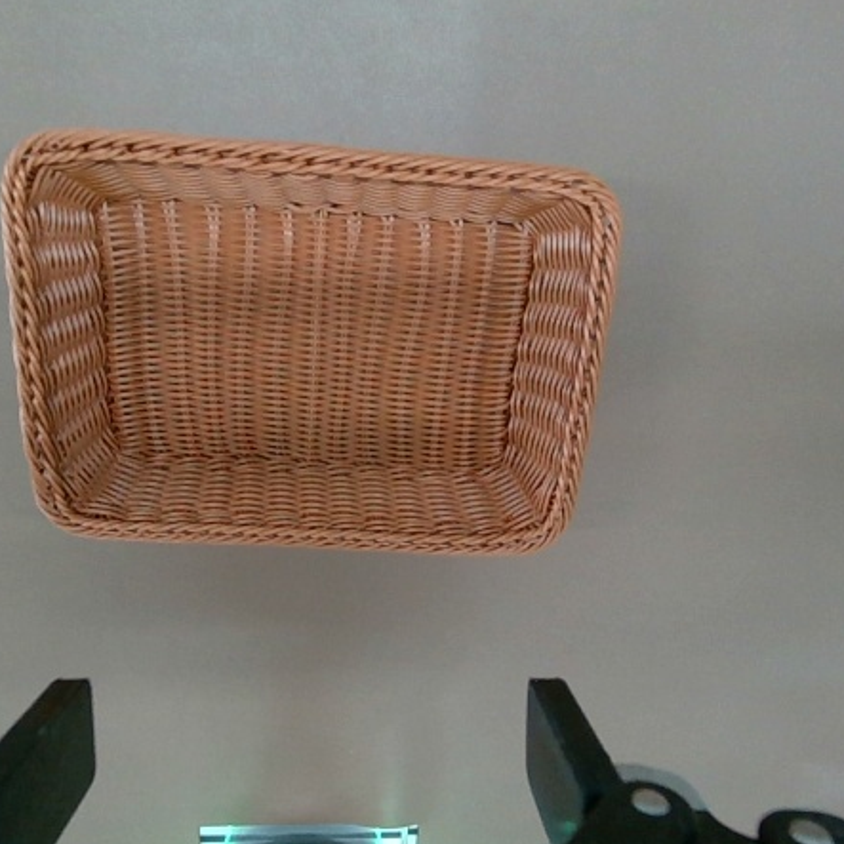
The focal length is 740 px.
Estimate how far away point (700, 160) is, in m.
0.465
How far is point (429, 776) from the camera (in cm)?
63.4
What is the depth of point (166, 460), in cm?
51.2
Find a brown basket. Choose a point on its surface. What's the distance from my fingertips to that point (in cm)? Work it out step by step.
Where the fingertips would meet: pixel (312, 695), depth ≈ 16.4 cm
Brown basket: pixel (282, 341), depth ≈ 48.7 cm
Ahead = object depth - fingertip depth = 48.7 - 16.4 = 32.3 cm
Right of the fingertips ≈ -3.9 cm
Down from the fingertips ≈ -11.1 cm
Distance = √(ahead² + right² + down²) = √(32.3² + (-3.9)² + (-11.1)²) = 34.4 cm
